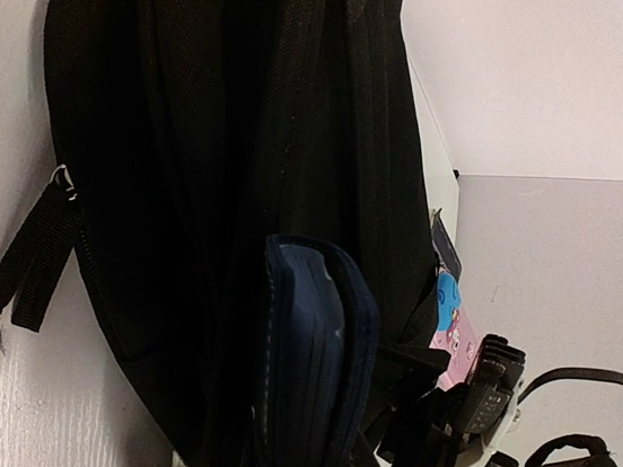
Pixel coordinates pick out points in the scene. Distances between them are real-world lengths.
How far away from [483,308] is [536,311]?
0.432 feet

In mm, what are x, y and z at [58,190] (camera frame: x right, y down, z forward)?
(-90, -16, 116)

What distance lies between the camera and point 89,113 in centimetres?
11.6

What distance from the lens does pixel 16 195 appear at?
0.108m

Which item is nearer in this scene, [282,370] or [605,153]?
[282,370]

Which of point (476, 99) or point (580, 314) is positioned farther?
point (580, 314)

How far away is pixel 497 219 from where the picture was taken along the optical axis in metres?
0.888

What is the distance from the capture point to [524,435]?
2.323 feet

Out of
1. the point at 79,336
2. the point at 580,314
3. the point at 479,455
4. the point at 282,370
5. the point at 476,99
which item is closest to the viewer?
the point at 282,370

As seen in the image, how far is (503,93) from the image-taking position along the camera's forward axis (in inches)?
23.75

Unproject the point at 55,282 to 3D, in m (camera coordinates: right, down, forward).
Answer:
(-0.094, 0.018, 0.119)

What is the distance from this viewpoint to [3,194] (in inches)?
4.07

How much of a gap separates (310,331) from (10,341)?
118 millimetres

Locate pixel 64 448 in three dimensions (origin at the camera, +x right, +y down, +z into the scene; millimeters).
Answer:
(-102, 90, 120)

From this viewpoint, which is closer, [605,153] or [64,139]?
[64,139]

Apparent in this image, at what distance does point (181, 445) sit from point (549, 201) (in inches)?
37.76

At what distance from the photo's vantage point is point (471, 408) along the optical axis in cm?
17.3

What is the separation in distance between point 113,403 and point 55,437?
3.2 cm

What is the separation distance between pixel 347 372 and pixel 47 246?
0.371 feet

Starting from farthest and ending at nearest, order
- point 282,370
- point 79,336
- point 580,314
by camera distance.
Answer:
point 580,314, point 79,336, point 282,370

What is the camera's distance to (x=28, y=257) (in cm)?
10.9

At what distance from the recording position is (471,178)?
94.9 centimetres

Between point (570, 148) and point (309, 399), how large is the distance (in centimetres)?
88.5
